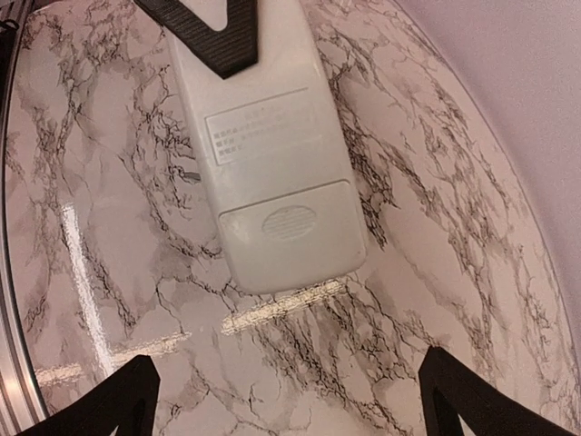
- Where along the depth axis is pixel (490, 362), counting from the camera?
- 31.0 cm
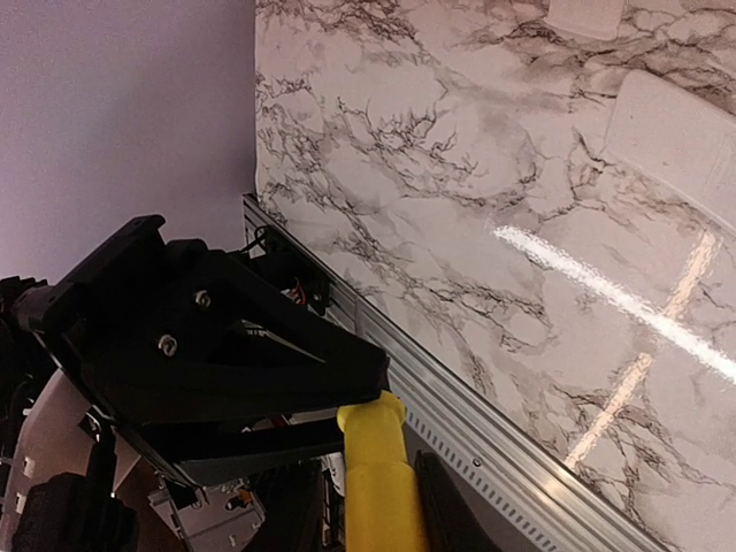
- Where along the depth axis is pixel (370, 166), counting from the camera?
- 39.8 cm
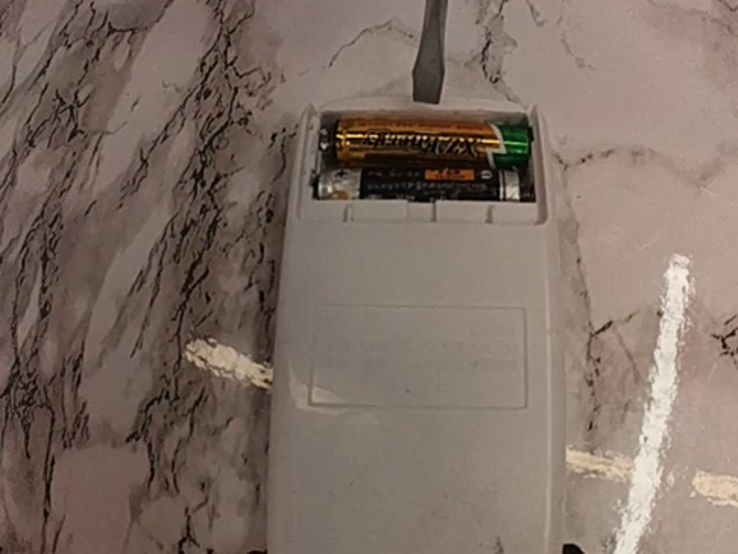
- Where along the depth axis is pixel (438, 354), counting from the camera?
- 8.7 cm
